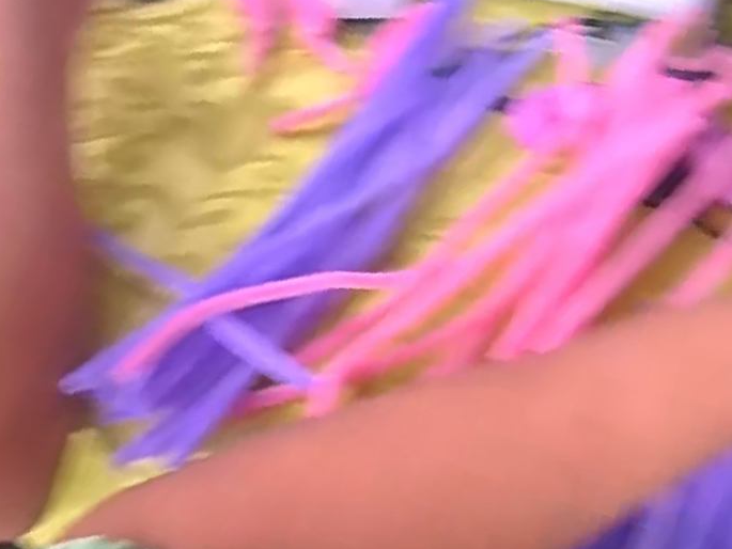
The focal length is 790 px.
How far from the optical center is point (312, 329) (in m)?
0.33

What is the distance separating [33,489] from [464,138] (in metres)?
0.25

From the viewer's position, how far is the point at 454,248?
35.0 cm

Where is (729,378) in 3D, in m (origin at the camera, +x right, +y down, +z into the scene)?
(0.109, 0.031, 0.236)

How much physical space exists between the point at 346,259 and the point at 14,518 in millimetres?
168

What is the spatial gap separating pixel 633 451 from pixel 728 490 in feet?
0.28

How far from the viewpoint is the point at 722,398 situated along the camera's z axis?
23.6 cm

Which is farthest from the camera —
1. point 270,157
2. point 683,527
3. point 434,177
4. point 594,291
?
point 270,157

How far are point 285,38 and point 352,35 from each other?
42 millimetres

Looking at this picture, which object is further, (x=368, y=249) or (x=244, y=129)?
(x=244, y=129)

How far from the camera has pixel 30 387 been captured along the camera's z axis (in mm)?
310

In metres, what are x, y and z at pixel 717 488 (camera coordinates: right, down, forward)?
(0.134, 0.081, 0.300)

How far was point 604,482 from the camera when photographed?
24.3 cm

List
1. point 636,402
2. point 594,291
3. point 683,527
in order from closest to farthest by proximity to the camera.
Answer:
point 636,402
point 683,527
point 594,291

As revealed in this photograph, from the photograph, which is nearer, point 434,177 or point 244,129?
point 434,177

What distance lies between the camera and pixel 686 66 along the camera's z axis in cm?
39.5

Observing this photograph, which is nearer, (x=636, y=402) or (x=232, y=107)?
(x=636, y=402)

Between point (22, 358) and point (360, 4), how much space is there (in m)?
0.30

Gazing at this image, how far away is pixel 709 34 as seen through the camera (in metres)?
0.41

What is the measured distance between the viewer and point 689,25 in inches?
16.14

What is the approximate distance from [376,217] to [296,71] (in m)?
0.16

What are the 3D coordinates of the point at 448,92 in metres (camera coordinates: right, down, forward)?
(0.042, -0.093, 0.398)

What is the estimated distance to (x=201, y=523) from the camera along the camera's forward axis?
0.25m
